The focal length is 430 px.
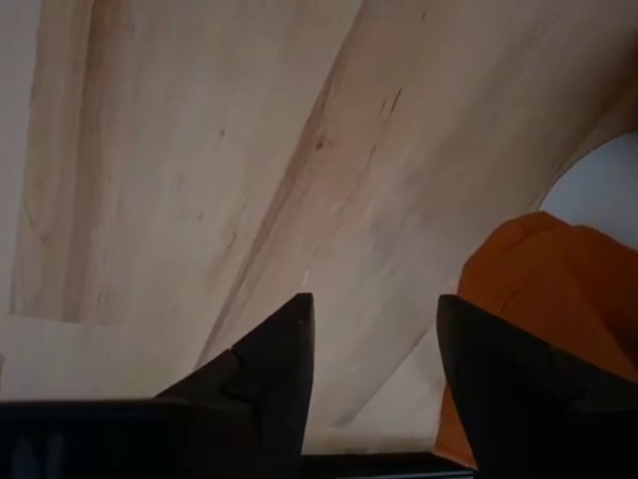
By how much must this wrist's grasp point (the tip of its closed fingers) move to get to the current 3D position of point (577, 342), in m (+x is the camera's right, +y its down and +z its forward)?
(0.069, 0.013, 0.026)

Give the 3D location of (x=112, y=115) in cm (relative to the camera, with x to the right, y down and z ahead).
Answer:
(-7.4, -4.4, 15.6)

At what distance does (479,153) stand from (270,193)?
100 mm

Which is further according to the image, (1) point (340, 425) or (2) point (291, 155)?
(1) point (340, 425)

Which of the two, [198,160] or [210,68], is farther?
[198,160]

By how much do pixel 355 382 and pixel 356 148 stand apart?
0.186 m

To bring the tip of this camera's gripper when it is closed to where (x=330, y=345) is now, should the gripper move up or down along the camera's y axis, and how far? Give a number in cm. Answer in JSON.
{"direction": "down", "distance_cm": 4.6}

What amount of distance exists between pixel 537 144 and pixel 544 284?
89 millimetres

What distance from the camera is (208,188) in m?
0.182

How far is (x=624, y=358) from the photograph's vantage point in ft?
0.430

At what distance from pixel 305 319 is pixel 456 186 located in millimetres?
148

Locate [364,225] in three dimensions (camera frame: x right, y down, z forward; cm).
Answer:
(2.3, -0.7, 21.5)

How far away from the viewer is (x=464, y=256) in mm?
247

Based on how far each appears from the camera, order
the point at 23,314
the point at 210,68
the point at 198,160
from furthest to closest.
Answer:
the point at 23,314 → the point at 198,160 → the point at 210,68

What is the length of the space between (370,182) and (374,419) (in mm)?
229

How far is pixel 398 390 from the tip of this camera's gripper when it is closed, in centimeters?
24.2

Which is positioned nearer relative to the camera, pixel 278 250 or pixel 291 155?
pixel 291 155

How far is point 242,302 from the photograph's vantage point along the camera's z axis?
0.229 meters

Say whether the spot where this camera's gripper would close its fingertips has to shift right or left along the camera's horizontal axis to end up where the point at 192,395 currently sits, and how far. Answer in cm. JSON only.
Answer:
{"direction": "left", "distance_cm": 3.2}

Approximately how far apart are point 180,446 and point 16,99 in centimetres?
15.5

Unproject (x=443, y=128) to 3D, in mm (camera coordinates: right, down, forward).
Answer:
(55, -49, 189)

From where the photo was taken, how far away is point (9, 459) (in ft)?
0.121

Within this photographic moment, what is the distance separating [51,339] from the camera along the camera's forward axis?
0.218 meters

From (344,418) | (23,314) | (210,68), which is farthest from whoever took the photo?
(344,418)

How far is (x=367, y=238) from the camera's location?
22.1 centimetres

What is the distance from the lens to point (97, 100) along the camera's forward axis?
5.99 inches

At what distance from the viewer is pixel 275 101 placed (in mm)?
166
